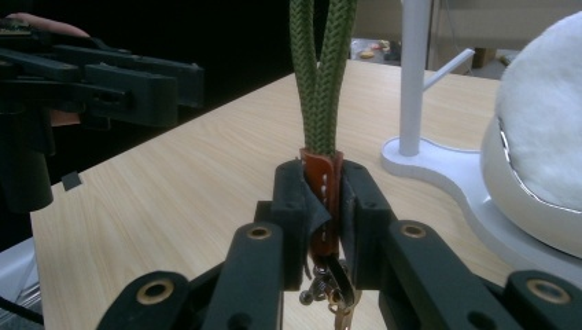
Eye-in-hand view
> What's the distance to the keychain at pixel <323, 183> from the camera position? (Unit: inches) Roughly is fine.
~3 inches
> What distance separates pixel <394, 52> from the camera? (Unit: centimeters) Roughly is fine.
~251 centimeters
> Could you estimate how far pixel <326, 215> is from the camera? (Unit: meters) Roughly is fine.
~0.08 meters
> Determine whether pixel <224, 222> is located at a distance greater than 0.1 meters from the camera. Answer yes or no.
Yes
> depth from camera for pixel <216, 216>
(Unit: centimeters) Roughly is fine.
~31 centimeters
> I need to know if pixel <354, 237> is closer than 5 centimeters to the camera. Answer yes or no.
No
